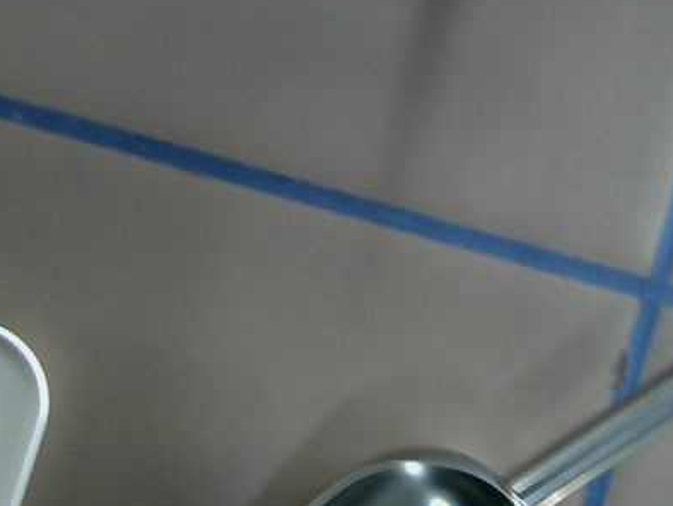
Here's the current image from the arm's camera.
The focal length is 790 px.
Question: Let me know whether the surface at (439, 436) is farther from the camera than 0.2 meters.
Answer: Yes.

Question: The surface at (315, 416) to the surface at (641, 207), how far in m?
Answer: 0.175 meters.

Question: So how far away from us is the surface at (315, 416) in this picture in m?
Answer: 0.350 meters.

